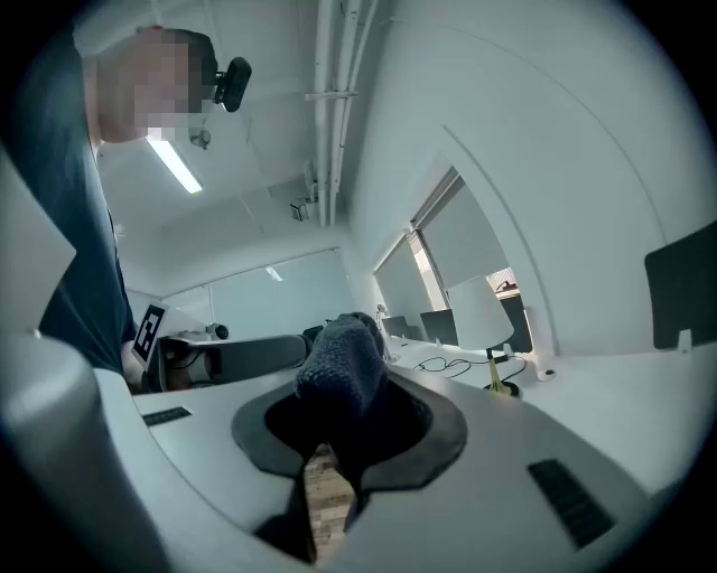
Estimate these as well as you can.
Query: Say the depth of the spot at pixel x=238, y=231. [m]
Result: roughly 2.96 metres
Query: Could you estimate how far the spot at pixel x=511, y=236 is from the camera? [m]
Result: roughly 0.53 metres
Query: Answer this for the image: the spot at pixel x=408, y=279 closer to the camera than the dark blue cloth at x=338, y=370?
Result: no
